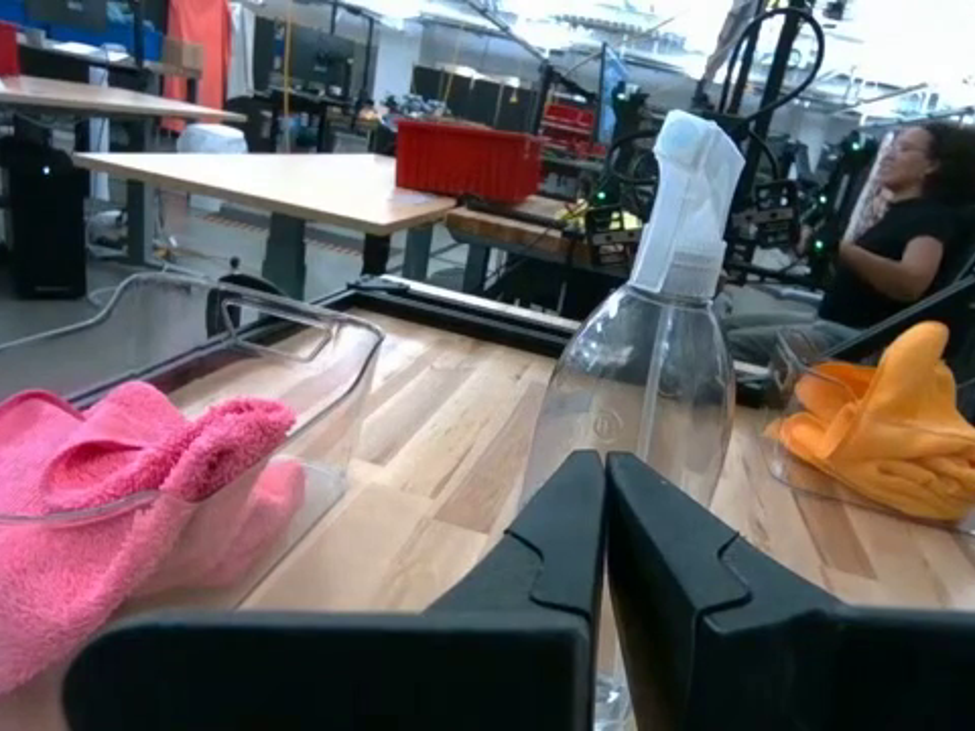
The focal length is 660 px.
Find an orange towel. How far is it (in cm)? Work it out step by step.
Position in the image: (880, 429)
Edges: (849, 365), (935, 519)
Size in pixels = √((935 - 849)² + (519 - 365)²) = 176 px
True size ≈ 16.3 cm
Distance = focal length × true size / size in pixels = 660 × 16.3 / 176 = 61.1 cm
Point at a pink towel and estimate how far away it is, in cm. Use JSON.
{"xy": [9, 589], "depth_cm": 23.4}
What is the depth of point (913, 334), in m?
0.571
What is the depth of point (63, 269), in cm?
284.6
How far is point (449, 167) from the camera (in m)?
2.048
